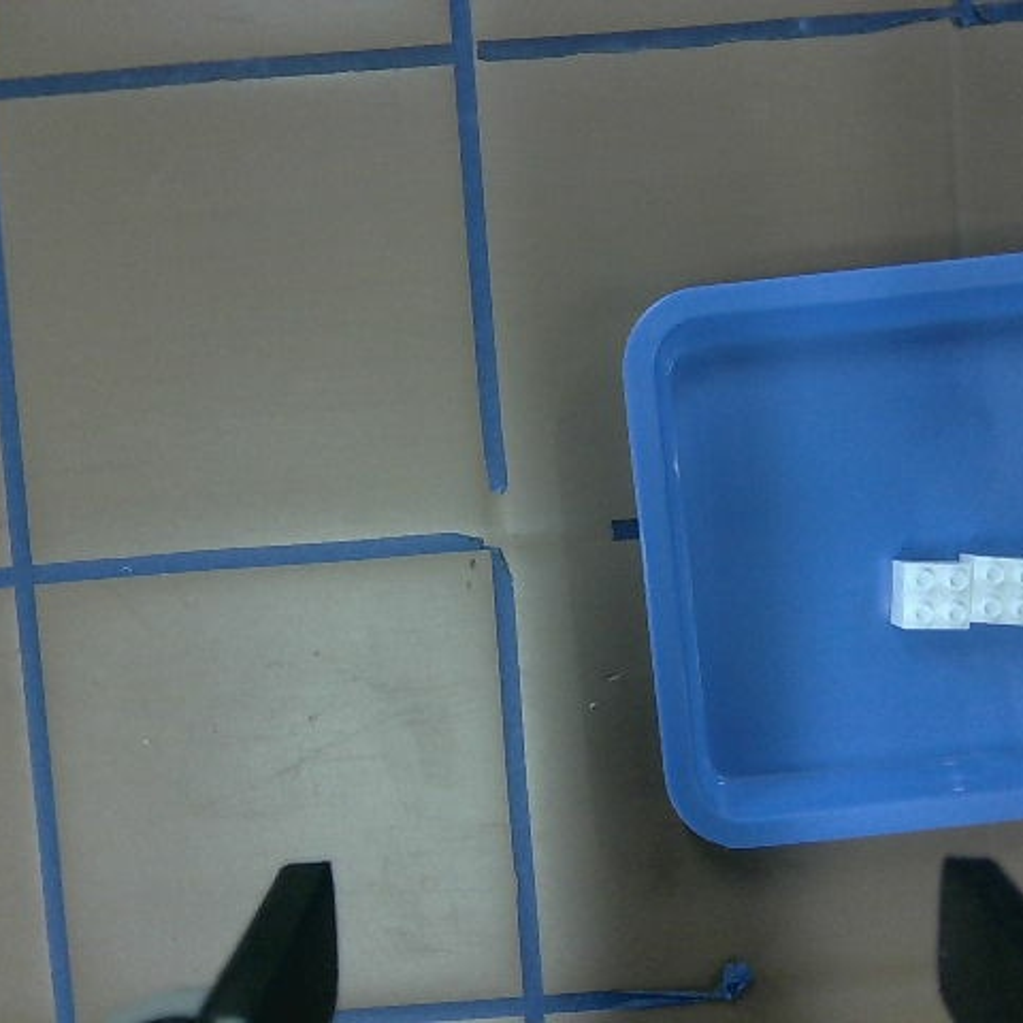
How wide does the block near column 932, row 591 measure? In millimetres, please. about 36mm
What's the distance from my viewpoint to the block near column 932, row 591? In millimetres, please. about 477mm
